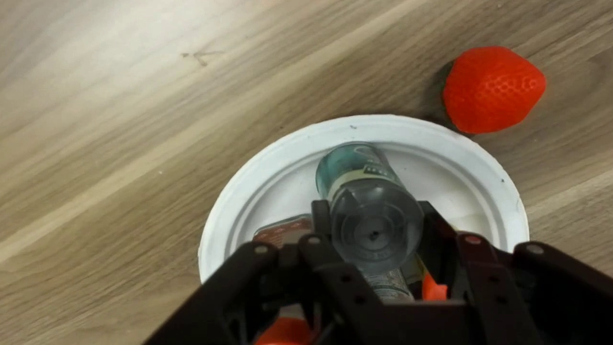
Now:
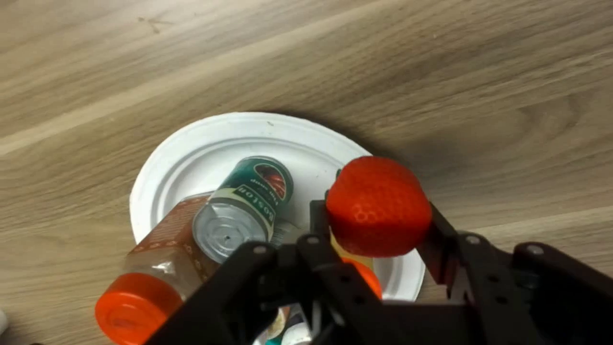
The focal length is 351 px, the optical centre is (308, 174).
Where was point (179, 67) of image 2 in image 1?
[233, 96]
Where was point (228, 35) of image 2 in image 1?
[285, 51]
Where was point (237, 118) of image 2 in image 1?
[316, 130]
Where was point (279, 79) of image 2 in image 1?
[344, 85]
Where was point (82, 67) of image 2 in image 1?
[120, 121]
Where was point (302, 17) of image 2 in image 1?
[362, 15]
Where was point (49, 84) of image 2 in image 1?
[82, 149]
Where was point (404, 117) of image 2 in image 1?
hidden
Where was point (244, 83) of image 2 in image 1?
[307, 97]
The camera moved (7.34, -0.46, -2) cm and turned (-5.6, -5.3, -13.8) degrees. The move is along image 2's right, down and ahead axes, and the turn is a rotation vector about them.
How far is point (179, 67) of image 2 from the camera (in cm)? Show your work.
Match in image 1: (233, 96)
Lens distortion: small
With the camera's turn undone = (233, 96) rotated by (5.6, 5.3, 13.8) degrees = (290, 48)
Disparity in x = 290 − 179 = 111 px
Pixels from centre = 290 − 308 = -18 px
Depth = (focal length × move right − pixels from centre × move ahead) / disparity = (351 × 7.34 − (-18) × (-2)) / 111 = (2576.34 − 36) / 111 = 2540.34 / 111 = 22.9 cm
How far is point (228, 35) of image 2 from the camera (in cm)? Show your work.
Match in image 1: (285, 51)
Lens distortion: small
With the camera's turn undone = (285, 51) rotated by (5.6, 5.3, 13.8) degrees = (352, 13)
Disparity in x = 352 − 228 = 124 px
Pixels from centre = 352 − 308 = 44 px
Depth = (focal length × move right − pixels from centre × move ahead) / disparity = (351 × 7.34 − 44 × (-2)) / 124 = (2576.34 − (-88)) / 124 = 2664.34 / 124 = 21.5 cm
